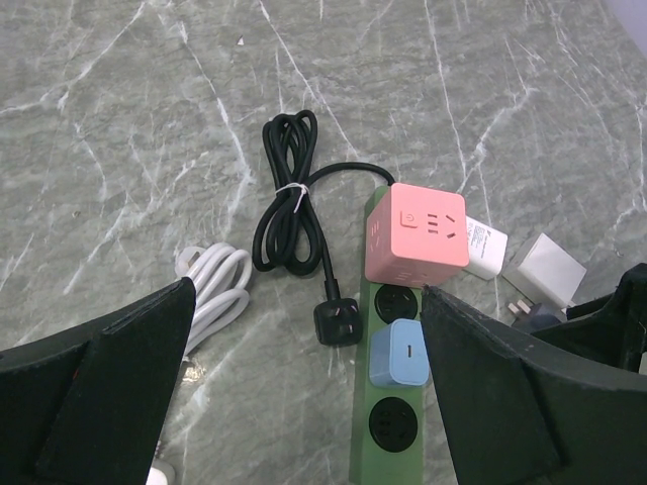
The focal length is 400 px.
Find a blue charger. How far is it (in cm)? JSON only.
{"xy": [398, 364], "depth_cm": 25.7}
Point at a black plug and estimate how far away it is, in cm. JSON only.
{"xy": [338, 322], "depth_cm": 31.4}
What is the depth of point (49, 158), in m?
0.337
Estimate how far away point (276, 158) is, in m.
0.354
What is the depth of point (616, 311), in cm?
24.6
